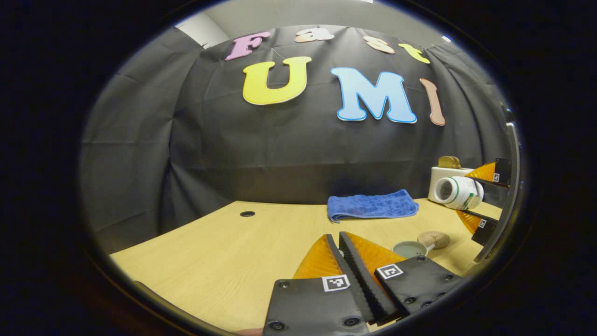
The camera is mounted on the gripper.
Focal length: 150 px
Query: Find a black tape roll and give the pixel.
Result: I can't spot any black tape roll.
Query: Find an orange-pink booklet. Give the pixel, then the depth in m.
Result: No orange-pink booklet in view, so I can't say.
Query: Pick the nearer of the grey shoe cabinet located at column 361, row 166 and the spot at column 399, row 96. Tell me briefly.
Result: I don't see any grey shoe cabinet in this image.
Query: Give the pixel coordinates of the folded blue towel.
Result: column 372, row 205
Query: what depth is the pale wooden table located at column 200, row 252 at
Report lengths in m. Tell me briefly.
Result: Roughly 0.24 m.
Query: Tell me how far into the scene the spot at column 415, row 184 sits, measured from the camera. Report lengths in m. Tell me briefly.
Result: Depth: 0.53 m.
